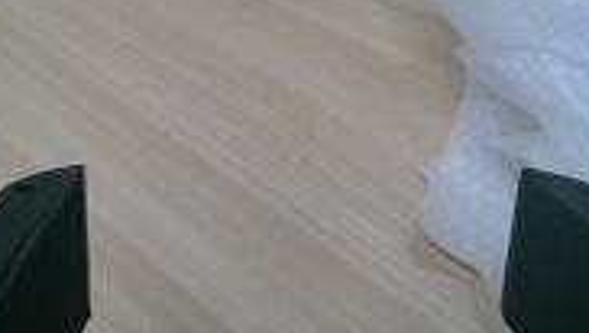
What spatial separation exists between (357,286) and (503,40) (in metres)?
0.061

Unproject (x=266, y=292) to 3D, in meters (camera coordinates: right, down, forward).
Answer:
(-0.006, 0.027, 0.150)

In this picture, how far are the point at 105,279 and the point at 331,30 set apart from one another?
0.090 m

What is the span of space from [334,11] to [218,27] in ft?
0.107

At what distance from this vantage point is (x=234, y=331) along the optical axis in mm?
145

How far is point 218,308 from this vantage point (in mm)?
148

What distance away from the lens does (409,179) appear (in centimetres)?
16.4

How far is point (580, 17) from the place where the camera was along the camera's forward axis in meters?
0.160

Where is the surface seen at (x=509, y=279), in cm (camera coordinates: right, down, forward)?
(2.9, 1.5, 10.0)

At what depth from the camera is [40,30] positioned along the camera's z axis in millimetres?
201

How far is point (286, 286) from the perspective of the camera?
0.150m

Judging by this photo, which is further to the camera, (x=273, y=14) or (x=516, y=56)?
(x=273, y=14)

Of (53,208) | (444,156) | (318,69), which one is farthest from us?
(318,69)

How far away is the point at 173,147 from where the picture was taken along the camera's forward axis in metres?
0.173

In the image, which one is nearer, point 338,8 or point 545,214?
point 545,214

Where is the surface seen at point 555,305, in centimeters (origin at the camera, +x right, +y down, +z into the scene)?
(3.1, 1.7, 8.9)

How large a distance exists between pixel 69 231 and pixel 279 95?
9.9 centimetres

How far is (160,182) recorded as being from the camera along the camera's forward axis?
0.549 ft

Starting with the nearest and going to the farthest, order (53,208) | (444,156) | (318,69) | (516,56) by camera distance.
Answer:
(53,208)
(516,56)
(444,156)
(318,69)

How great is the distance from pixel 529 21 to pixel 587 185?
7.6cm

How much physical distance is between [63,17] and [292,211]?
97 mm

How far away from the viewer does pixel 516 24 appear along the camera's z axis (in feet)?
0.520
